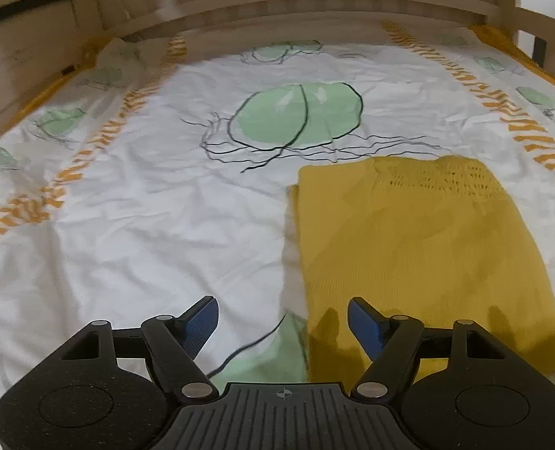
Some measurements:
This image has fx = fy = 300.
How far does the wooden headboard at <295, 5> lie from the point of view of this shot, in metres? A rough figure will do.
It's 0.96 metres away.
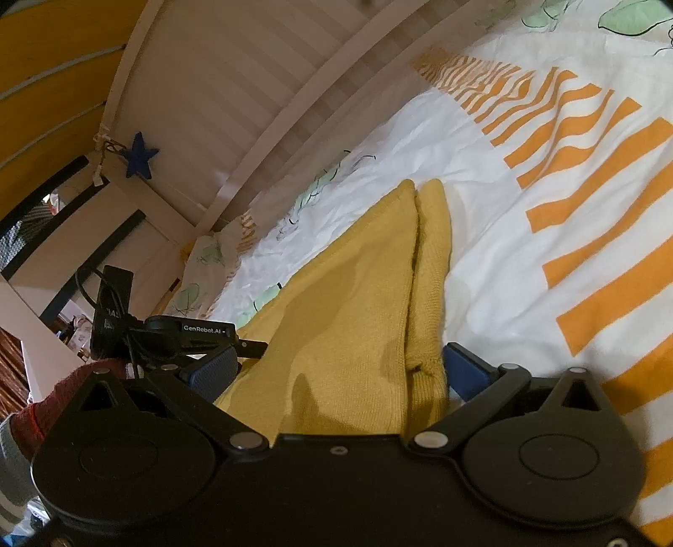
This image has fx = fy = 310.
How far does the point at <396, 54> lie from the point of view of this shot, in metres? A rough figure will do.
It's 0.75 metres away.
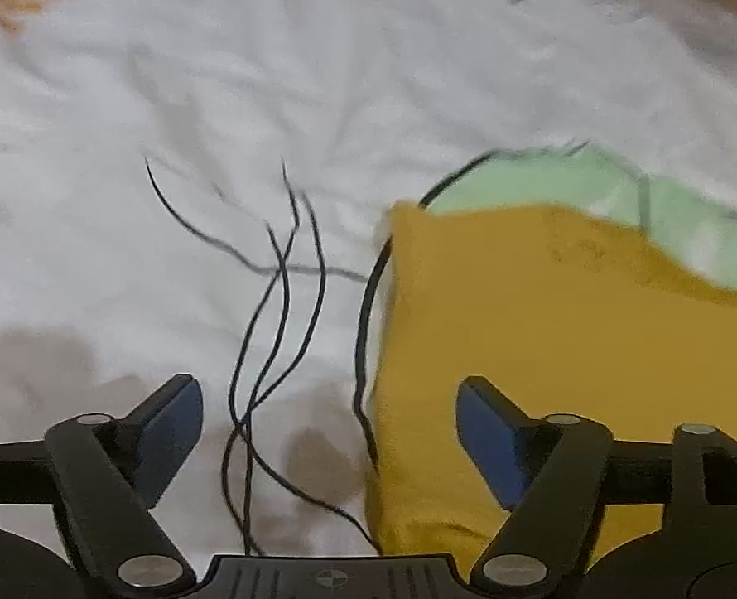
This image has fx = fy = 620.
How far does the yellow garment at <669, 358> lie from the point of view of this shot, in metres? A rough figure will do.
It's 0.23 metres away.
